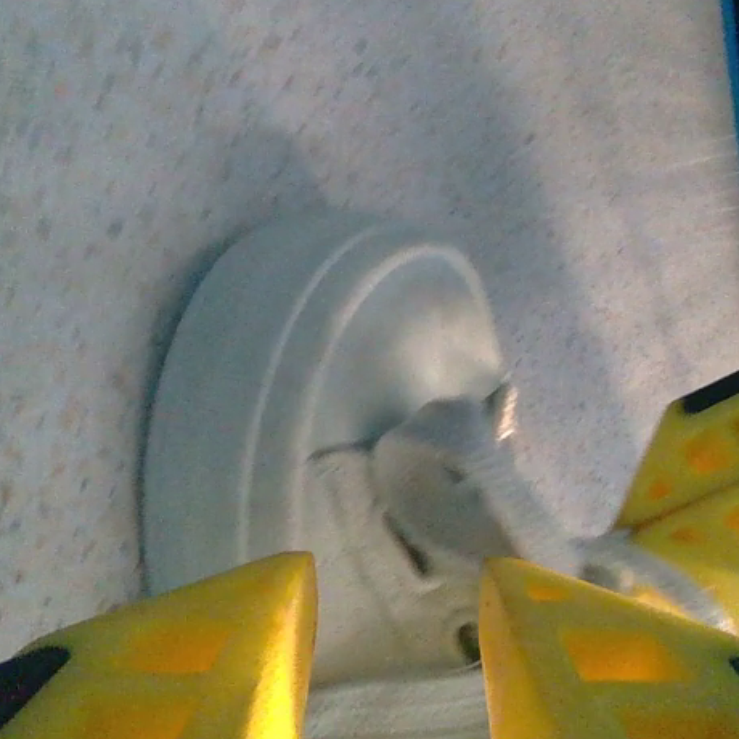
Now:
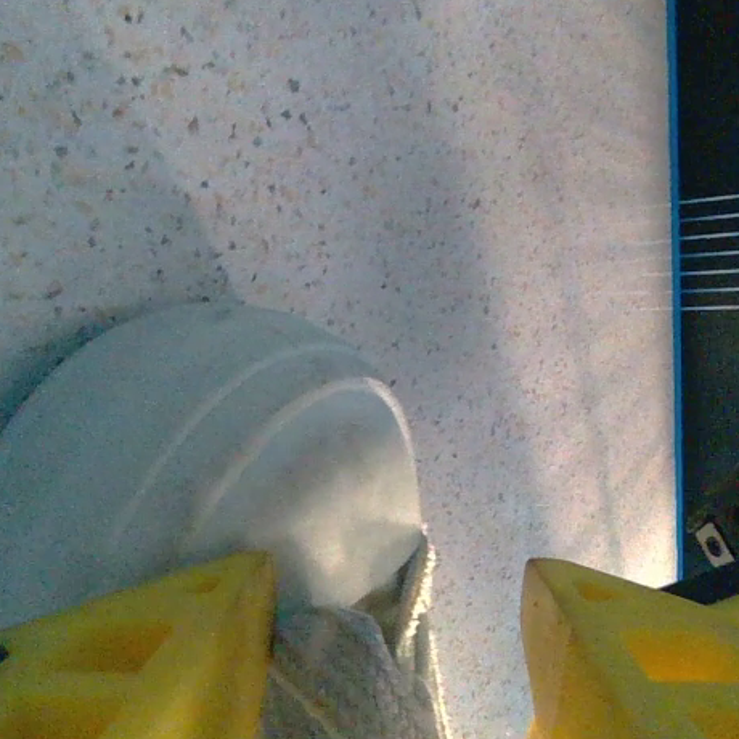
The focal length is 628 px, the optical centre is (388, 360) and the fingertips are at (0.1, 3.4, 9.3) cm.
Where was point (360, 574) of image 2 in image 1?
[454, 393]
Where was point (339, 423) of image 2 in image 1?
[421, 279]
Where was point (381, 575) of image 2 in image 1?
[472, 395]
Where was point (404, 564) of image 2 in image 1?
[485, 397]
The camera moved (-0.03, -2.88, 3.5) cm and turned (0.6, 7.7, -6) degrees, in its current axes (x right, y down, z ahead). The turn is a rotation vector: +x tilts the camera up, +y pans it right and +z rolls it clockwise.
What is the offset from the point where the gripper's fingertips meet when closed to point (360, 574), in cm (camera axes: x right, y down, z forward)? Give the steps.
Same point in image 1: (454, 393)
Lens distortion: small
Corrected for the turn = (454, 393) rotated by (-0.6, -7.7, 6) degrees = (365, 402)
Parallax in y = 402 - 574 = -172 px
Pixels from centre = 402 - 360 = 42 px
Depth = (focal length * move down - pixels from centre * move ahead) / parallax = (628 * (-2.88) - 42 * 3.5) / (-172) = (-1808.64 - 147) / (-172) = -1955.64 / (-172) = 11.4 cm
Right of the camera = (x - centre x) * depth / focal length = (360 - 388) * 11.4 / 628 = -0.5 cm
Down from the camera = (y - centre y) * depth / focal length = (574 - 360) * 11.4 / 628 = 3.9 cm
Offset = (right, down, depth) - fingertips = (-0.5, 3.9, 11.4) - (0.1, 3.4, 9.3) = (-0.6, 0.5, 2.1) cm
Between the fingers? no
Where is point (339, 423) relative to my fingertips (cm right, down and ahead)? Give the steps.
Same point in image 1: (421, 279)
Lens distortion: small
Corrected for the turn = (421, 279) rotated by (-0.6, -7.7, 6) degrees = (345, 285)
Parallax in y = 285 - 423 = -138 px
Pixels from centre = 285 - 360 = -75 px
Depth = (focal length * move down - pixels from centre * move ahead) / parallax = (628 * (-2.88) - (-75) * 3.5) / (-138) = (-1808.64 - (-262.5)) / (-138) = -1546.14 / (-138) = 11.2 cm
Right of the camera = (x - centre x) * depth / focal length = (339 - 388) * 11.2 / 628 = -0.9 cm
Down from the camera = (y - centre y) * depth / focal length = (423 - 360) * 11.2 / 628 = 1.1 cm
Offset = (right, down, depth) - fingertips = (-0.9, 1.1, 11.2) - (0.1, 3.4, 9.3) = (-1.0, -2.3, 1.9) cm
Between the fingers? no
